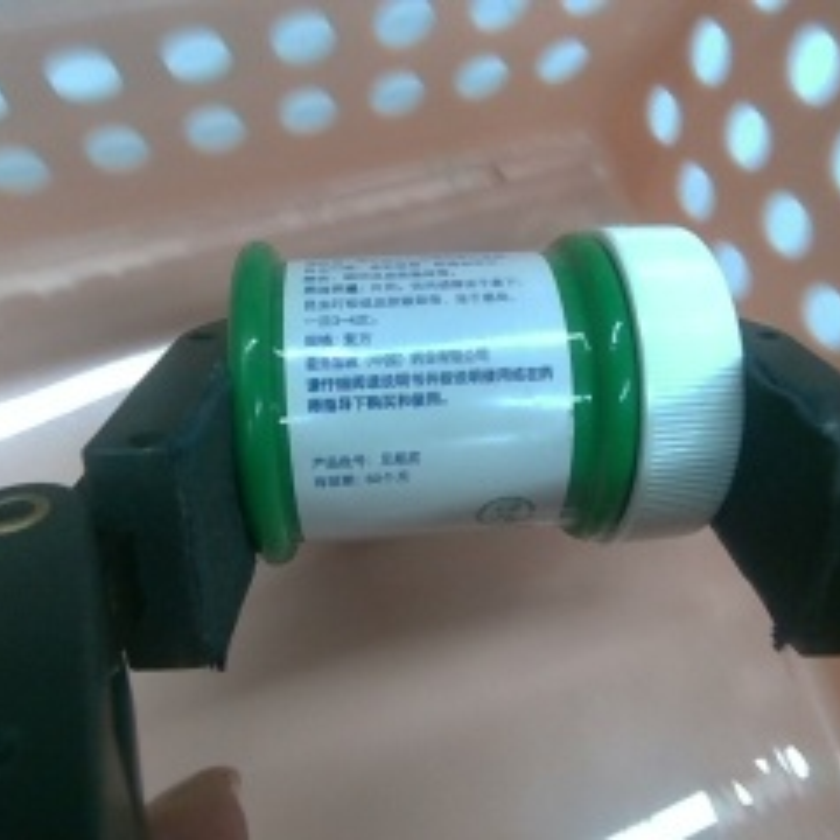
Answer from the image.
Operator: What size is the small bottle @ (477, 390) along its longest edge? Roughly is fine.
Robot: Roughly 6 centimetres.
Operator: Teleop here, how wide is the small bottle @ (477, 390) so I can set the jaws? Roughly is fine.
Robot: Roughly 3 centimetres.
